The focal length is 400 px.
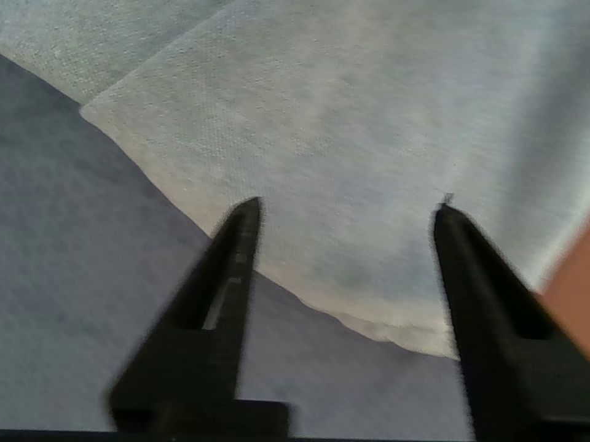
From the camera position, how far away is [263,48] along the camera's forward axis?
0.14 m

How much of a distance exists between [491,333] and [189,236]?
0.364 ft

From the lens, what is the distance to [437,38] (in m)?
0.14

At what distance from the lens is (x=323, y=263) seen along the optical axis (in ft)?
0.53

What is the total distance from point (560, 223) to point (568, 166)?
0.02 metres

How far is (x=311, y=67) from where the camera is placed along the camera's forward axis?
139mm

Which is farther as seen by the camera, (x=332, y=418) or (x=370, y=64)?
(x=332, y=418)

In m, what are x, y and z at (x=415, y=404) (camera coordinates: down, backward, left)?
(0.100, -0.211, -0.065)

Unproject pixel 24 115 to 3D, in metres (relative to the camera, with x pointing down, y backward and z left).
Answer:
(-0.036, -0.138, 0.090)

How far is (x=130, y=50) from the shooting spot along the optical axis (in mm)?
136

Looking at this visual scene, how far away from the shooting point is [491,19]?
141 millimetres

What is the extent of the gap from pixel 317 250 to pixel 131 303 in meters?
0.08

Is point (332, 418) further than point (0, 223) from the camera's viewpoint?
Yes

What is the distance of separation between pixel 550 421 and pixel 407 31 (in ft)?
0.41

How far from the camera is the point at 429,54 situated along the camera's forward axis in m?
0.14

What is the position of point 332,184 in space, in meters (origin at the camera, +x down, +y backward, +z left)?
(-0.014, -0.149, -0.014)

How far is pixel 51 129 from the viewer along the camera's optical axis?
140mm

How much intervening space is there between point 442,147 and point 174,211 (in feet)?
0.35

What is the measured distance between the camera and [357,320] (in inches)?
6.98

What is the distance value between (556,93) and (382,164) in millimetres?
73
